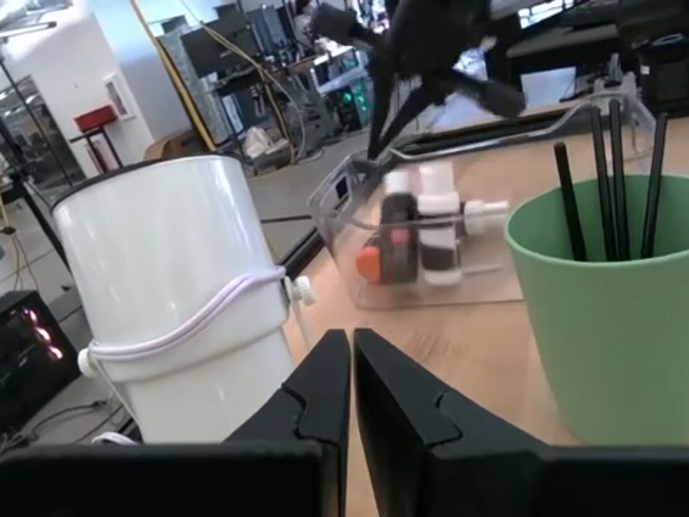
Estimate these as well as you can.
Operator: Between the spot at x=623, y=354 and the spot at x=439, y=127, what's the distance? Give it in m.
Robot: 0.691
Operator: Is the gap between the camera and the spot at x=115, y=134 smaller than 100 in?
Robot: No
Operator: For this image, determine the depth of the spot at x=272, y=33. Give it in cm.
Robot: 438.4
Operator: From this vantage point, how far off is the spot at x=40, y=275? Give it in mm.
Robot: 3254
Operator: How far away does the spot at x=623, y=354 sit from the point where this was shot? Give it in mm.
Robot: 197
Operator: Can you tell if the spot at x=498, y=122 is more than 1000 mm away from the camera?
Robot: No
